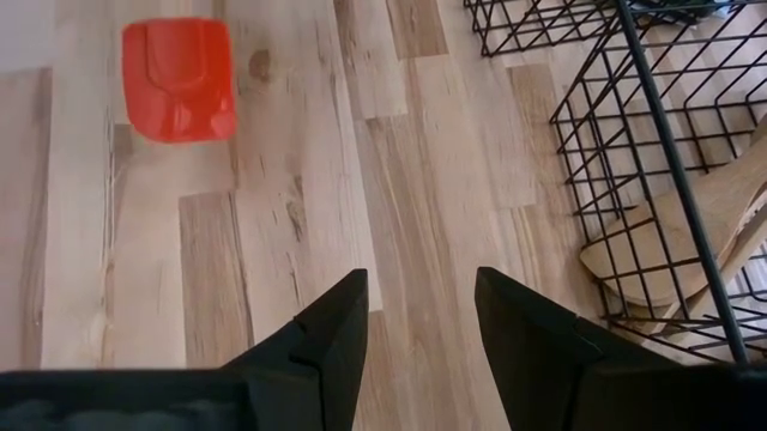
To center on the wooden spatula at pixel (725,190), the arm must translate right.
